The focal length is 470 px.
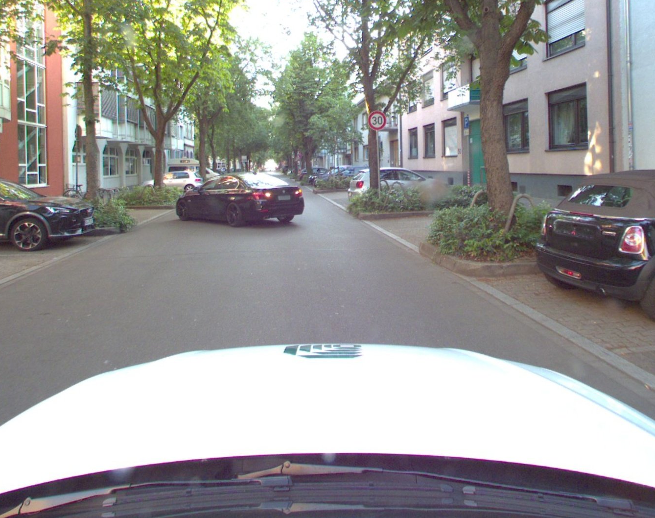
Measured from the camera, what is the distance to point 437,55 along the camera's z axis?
12730 millimetres

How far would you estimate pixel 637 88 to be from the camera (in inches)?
455

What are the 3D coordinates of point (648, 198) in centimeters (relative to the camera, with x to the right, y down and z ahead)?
(317, -61, 474)

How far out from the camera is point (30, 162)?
69.5ft

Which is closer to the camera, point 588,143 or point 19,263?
point 19,263

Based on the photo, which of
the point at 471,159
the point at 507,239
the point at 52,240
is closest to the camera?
the point at 507,239

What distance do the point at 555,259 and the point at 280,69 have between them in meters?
29.4

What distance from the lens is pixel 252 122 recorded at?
4917 centimetres

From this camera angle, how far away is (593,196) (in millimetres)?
5274

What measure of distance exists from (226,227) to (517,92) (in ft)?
39.4

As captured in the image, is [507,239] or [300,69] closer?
[507,239]

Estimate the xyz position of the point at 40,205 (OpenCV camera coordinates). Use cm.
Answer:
(-609, -113, 989)

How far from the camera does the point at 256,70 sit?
1175 inches

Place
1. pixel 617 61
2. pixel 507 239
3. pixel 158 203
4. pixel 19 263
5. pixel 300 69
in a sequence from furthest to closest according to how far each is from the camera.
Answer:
pixel 300 69 → pixel 158 203 → pixel 617 61 → pixel 19 263 → pixel 507 239

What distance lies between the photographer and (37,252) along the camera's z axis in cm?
969

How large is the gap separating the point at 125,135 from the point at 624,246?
30.5m

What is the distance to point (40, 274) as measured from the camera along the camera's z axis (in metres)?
7.43

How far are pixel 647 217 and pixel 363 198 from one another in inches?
410

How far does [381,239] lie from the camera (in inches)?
399

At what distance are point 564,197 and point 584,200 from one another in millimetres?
346

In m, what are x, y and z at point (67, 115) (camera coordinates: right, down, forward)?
(-13.57, -7.33, 23.47)

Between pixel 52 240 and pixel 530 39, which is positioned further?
pixel 52 240

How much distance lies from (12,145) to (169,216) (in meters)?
8.73
